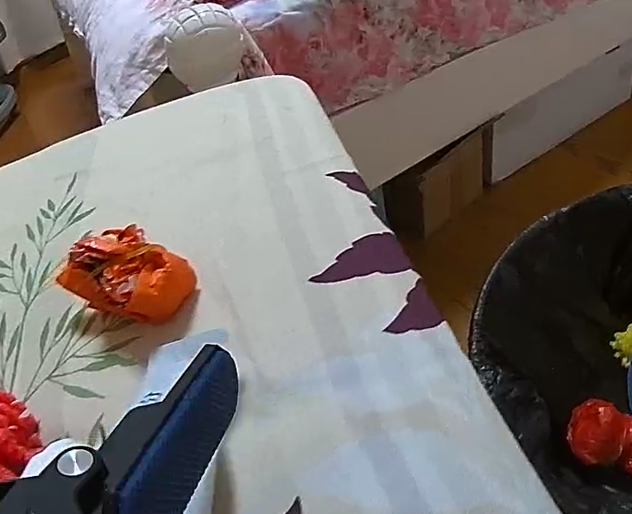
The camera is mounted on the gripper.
How far do you reckon the spot at (x=504, y=487) is from the spot at (x=170, y=72)? (Unit: inches) A rough figure will do.
=> 23
How far back from the lens is the spot at (x=427, y=305)? (Unit: inches) A rough figure will do.
=> 9
Is the spot at (x=536, y=51) out past 30 inches from the camera?
=> yes
Does the camera see the spot at (x=170, y=72) at a greater distance than the spot at (x=504, y=487)?
=> yes
Tell me how far it is between the spot at (x=192, y=458) and the spot at (x=536, y=51). (Unit: inches) A rough figure will do.
=> 41
Let me know the depth of the spot at (x=192, y=458). (Unit: inches) A rough figure will do.
=> 4
